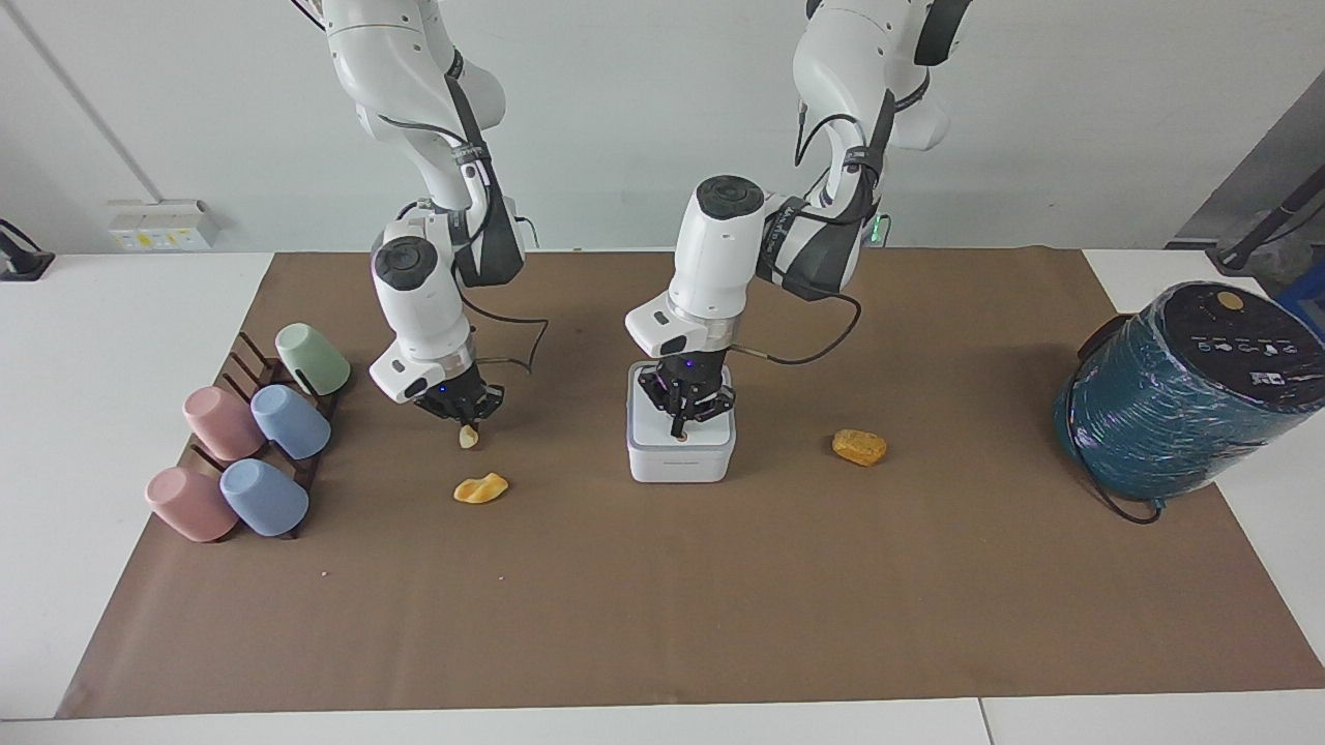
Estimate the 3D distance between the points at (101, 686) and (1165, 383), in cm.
138.2
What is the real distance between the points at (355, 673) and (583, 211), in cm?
145.7
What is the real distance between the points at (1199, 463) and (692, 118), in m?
1.348
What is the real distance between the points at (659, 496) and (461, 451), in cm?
31.5
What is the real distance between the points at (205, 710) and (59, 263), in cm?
94.5
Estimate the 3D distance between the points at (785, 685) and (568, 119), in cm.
145.5
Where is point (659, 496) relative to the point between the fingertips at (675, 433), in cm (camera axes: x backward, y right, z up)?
-7.4, -2.2, -10.1
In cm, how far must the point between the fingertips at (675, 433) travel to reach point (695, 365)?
15.9
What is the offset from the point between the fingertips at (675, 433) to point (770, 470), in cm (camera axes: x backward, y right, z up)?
-10.1, 14.7, -6.7
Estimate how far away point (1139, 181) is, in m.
1.951
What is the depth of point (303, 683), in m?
0.788
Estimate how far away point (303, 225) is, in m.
1.942
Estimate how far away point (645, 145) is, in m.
1.776
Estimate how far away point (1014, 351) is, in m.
1.113
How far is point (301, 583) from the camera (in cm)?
85.9
